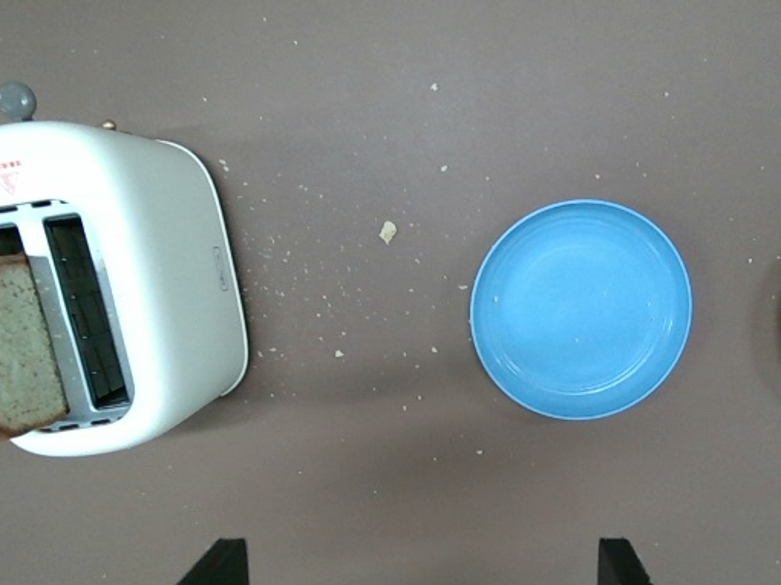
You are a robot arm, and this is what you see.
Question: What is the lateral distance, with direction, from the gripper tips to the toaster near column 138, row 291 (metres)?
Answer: 0.202 metres to the left

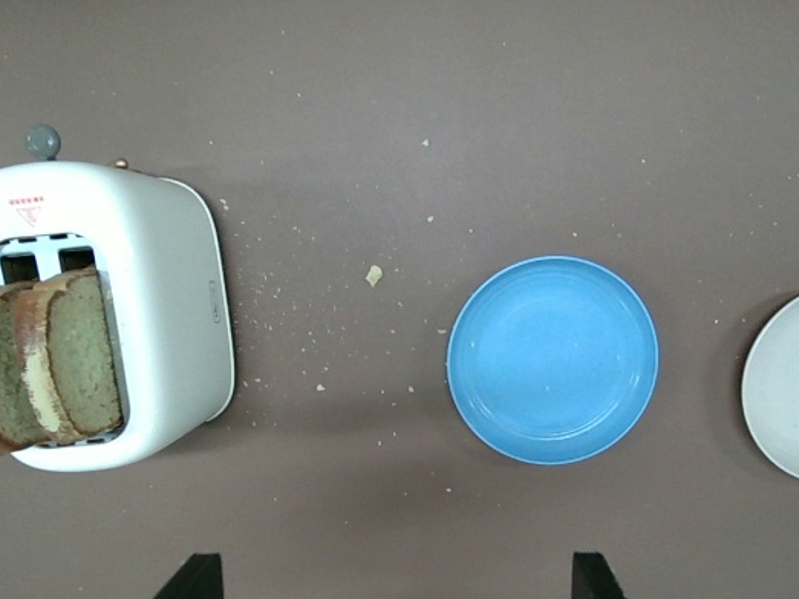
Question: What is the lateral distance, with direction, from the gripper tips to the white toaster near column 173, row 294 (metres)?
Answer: 0.191 metres to the left

